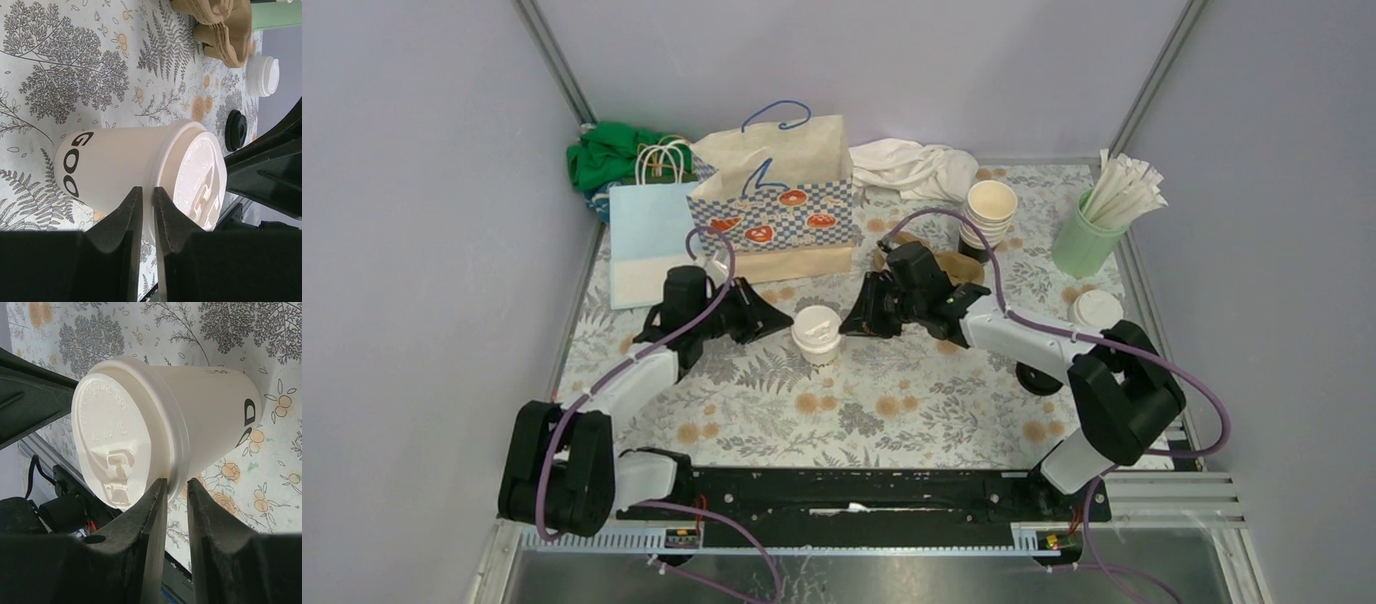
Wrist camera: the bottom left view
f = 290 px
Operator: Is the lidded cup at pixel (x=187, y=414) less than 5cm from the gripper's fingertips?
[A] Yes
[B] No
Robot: [A] Yes
